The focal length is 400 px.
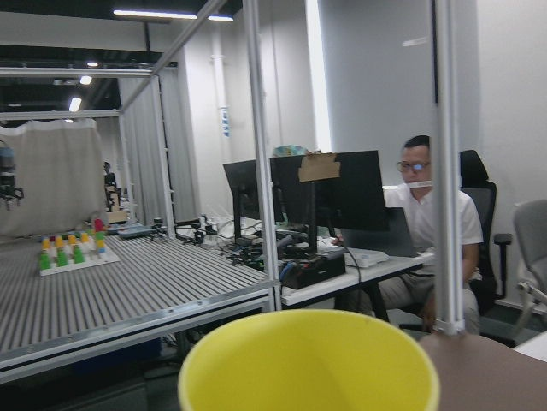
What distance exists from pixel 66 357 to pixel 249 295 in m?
0.45

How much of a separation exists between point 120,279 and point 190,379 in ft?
4.16

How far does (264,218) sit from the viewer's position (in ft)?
3.60

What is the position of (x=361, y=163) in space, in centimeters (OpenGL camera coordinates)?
(32.9, 16.9, -150.3)

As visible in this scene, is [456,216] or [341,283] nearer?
[456,216]

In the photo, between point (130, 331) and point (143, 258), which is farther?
point (143, 258)

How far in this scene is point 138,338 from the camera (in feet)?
3.08

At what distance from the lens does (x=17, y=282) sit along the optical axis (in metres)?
1.48

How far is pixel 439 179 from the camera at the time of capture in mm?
753

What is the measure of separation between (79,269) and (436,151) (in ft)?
4.64

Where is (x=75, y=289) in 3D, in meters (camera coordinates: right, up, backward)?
(-0.655, -0.271, -1.312)

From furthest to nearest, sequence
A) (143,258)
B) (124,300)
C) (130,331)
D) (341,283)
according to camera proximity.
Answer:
(143,258), (341,283), (124,300), (130,331)

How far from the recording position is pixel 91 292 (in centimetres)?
126.2

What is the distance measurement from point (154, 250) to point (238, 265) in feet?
1.86

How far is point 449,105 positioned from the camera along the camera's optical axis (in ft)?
2.35

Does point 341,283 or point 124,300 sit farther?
point 341,283

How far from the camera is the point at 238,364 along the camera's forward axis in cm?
23.7

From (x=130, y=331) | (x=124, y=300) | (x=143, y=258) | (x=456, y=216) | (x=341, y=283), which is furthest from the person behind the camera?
(x=143, y=258)

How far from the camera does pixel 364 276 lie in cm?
142.8

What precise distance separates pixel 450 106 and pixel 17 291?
1.44 meters

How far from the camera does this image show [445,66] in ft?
2.31

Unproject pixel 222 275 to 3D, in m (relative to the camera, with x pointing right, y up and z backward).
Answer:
(-0.169, -0.222, -1.308)

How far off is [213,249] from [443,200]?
1.11 m
